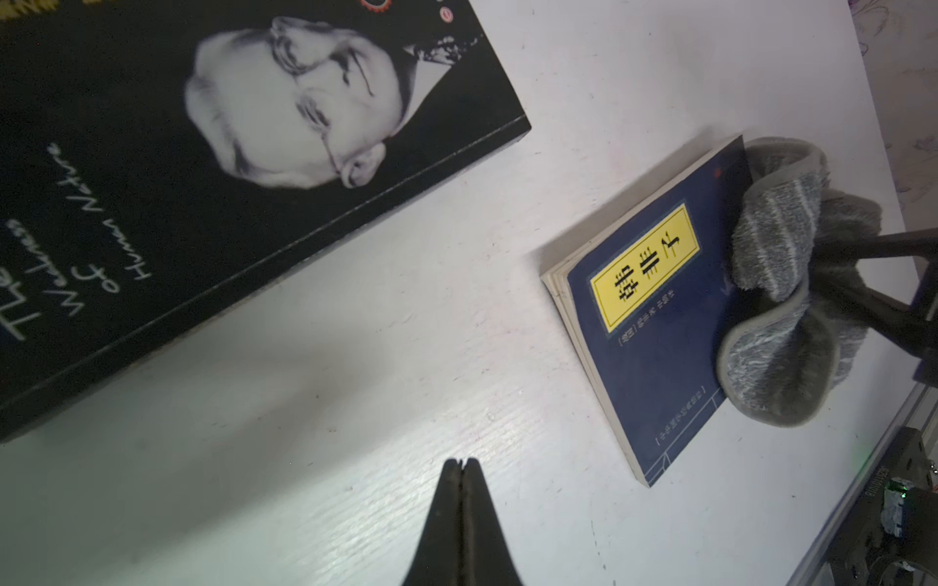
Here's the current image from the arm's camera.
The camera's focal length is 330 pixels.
From the camera's perspective, if the gripper moves sideways to knock the glossy black softcover book at (213,133) aside, is the gripper side closest to the glossy black softcover book at (213,133) its left or right?
[A] left [B] right
[A]
In a mirror-image copy of this photo, is the glossy black softcover book at (213,133) to the left or right of the blue book at (650,302)?
[A] left [B] right
[B]
If every pixel's x were replaced by width minus x, which side would the grey cloth at (786,355) land on, left or right?
[A] right [B] left
[B]
If the blue book at (650,302) and the glossy black softcover book at (213,133) were lined up directly in front of the lens without changing how far each is from it, which would be at least partly hidden, the blue book at (650,302) or the glossy black softcover book at (213,133)?
[A] the blue book [B] the glossy black softcover book
[A]
Trimming the image from the top edge downward, which of the blue book at (650,302) or the glossy black softcover book at (213,133) stays visible longer?
[A] the blue book [B] the glossy black softcover book
[A]
